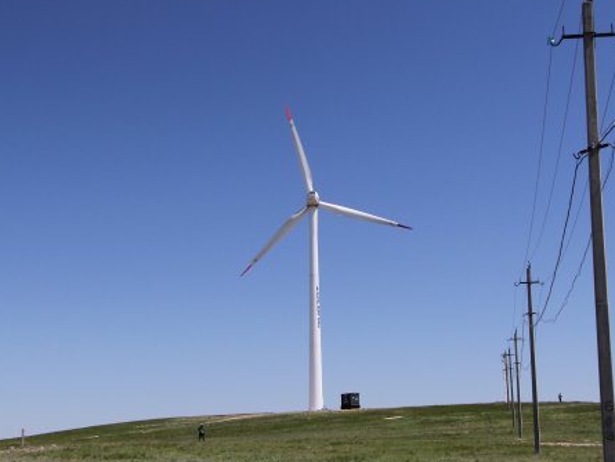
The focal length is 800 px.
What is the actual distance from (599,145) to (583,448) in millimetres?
36176

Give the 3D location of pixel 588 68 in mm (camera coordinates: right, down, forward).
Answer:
(8771, -5075, 24752)

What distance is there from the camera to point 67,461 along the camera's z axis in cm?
4440

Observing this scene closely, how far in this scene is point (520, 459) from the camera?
43.7 meters

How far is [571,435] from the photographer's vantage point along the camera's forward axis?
2792 inches

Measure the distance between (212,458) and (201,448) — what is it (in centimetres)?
1354

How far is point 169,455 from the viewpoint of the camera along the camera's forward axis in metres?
49.8

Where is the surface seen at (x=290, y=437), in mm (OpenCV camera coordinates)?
(-1580, 20065, 77701)

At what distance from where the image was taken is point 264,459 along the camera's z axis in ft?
149

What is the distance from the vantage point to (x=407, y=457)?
1830 inches

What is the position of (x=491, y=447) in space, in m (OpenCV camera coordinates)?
(13.12, 15.44, 56.27)

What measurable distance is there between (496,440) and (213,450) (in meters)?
23.5

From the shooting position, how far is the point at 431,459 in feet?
144

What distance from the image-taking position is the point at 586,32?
980 inches

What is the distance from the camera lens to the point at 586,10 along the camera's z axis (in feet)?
81.9
